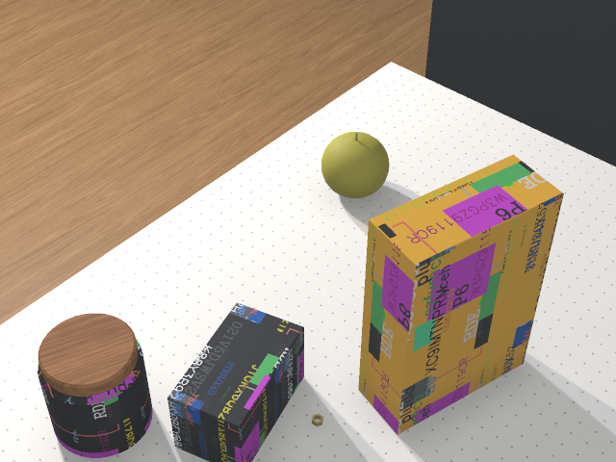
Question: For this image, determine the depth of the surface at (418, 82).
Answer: 127.8 centimeters

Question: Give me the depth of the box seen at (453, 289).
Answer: 77.8 centimeters

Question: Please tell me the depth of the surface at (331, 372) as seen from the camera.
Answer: 92.6 centimeters

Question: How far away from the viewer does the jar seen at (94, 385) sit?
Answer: 78.9 centimeters

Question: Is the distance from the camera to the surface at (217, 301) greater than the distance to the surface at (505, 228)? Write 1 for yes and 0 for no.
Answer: 1

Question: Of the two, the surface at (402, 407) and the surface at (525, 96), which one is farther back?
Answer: the surface at (525, 96)

